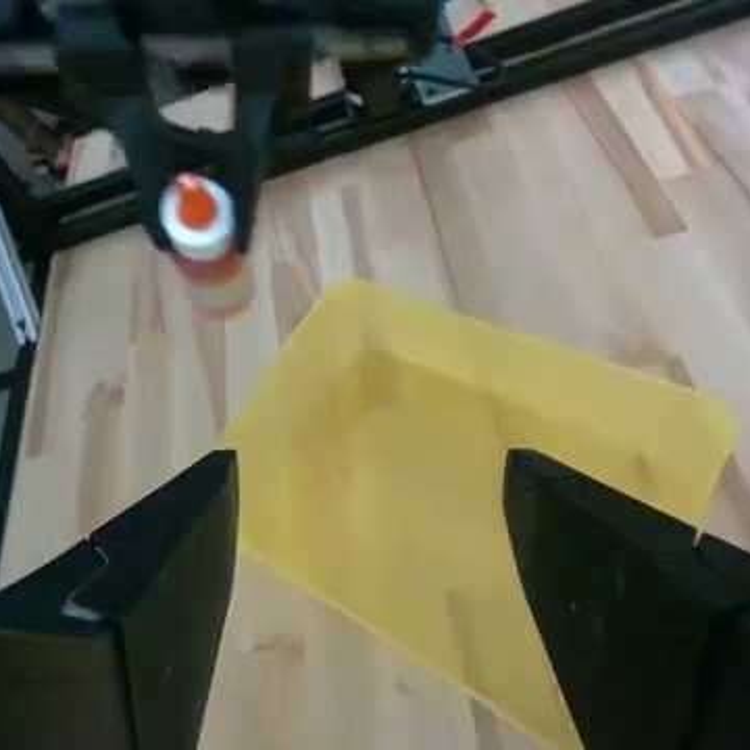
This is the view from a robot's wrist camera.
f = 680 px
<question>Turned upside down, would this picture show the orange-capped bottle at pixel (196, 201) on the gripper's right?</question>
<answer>Yes.</answer>
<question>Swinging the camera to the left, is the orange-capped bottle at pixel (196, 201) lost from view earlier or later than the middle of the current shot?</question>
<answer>Later.</answer>
